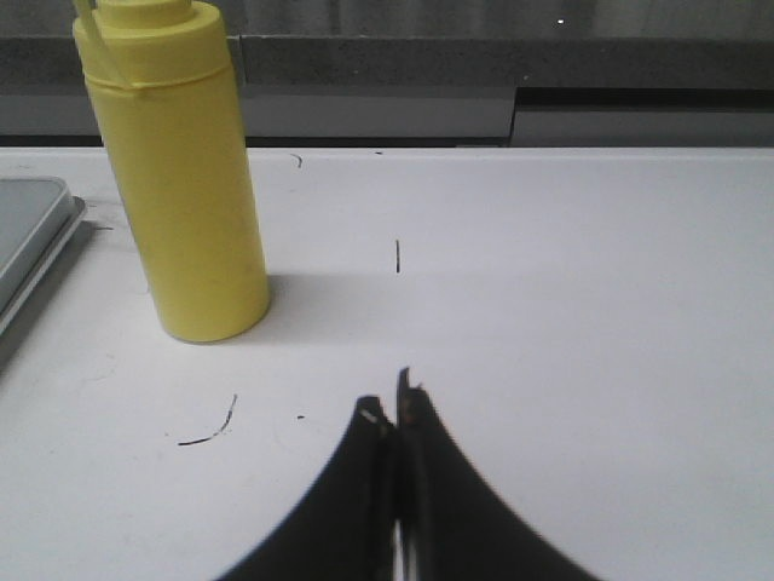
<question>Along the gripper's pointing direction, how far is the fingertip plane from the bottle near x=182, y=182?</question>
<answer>16.6 cm</answer>
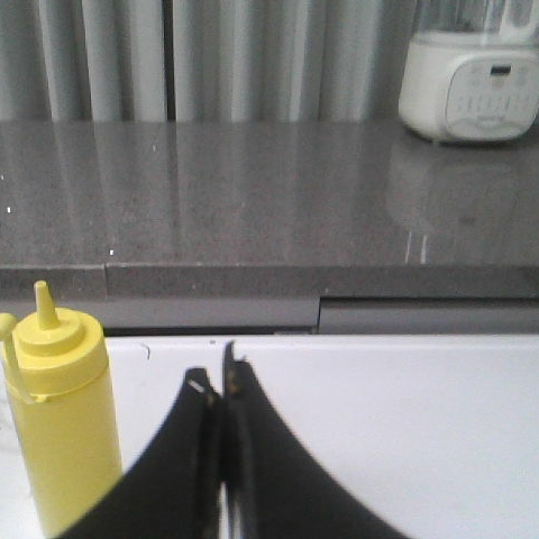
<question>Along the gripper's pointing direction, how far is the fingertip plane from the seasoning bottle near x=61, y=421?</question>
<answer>17.4 cm</answer>
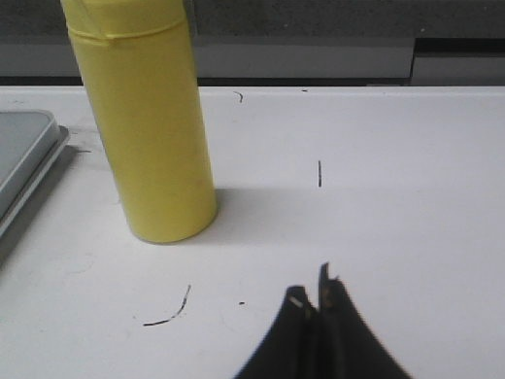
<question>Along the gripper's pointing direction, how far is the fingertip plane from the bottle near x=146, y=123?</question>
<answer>16.7 cm</answer>
